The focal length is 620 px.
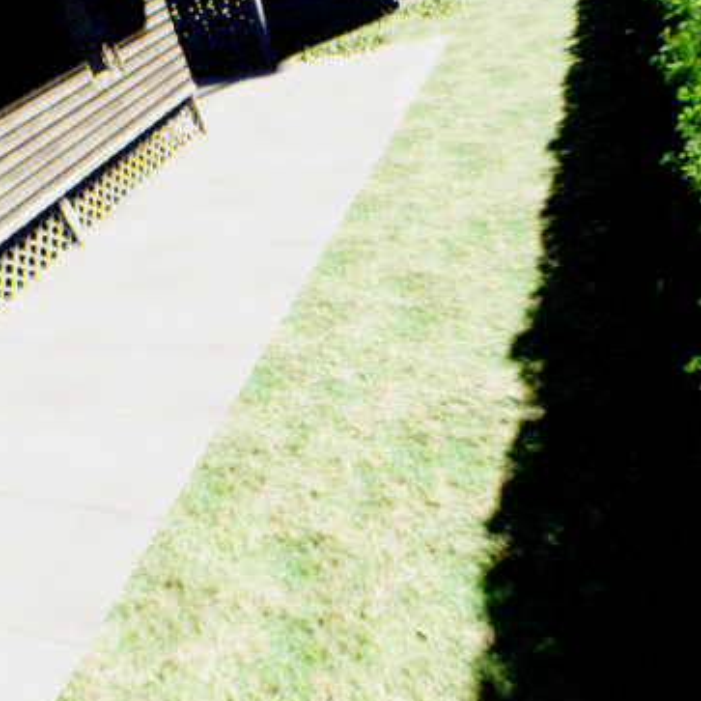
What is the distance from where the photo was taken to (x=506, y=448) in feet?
18.1

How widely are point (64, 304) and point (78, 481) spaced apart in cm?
416

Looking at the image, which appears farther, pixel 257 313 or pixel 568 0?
pixel 568 0

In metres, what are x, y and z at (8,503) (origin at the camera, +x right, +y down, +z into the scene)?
(-3.60, 1.61, 6.32)

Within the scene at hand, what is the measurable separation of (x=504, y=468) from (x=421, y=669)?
186cm

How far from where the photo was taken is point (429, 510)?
5179 millimetres

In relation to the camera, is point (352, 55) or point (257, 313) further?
point (352, 55)

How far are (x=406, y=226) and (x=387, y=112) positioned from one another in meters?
5.04

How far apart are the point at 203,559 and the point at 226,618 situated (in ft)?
2.14

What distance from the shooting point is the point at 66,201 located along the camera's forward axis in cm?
1077

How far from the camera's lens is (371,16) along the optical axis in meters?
20.3

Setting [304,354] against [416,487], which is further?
[304,354]

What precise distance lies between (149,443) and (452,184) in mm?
6131

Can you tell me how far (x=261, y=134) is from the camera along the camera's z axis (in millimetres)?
13813

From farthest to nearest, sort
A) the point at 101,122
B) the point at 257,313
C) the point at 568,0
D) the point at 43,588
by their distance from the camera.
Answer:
the point at 568,0 > the point at 101,122 > the point at 257,313 > the point at 43,588

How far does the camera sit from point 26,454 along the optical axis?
6.88m

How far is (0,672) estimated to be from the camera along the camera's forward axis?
480 centimetres

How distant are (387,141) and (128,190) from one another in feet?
17.1

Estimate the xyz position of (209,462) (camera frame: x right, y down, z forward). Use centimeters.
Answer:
(-144, 114, 618)

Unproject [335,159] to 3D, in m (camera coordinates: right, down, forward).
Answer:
(-0.31, -3.56, 11.71)

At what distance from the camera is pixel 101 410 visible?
7.23 metres

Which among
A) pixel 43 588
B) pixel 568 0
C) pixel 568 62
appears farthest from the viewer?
pixel 568 0

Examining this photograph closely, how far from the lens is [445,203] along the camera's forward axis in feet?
30.8
